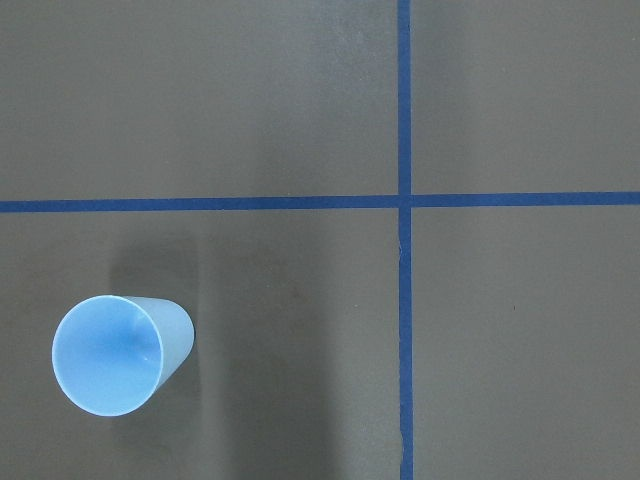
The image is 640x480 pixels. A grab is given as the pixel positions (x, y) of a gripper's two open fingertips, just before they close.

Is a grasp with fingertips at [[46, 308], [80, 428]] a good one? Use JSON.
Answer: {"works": false, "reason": "slips"}

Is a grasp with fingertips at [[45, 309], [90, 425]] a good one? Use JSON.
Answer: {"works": false, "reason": "slips"}

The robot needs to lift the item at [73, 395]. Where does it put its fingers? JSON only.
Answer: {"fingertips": [[105, 288], [151, 406]]}

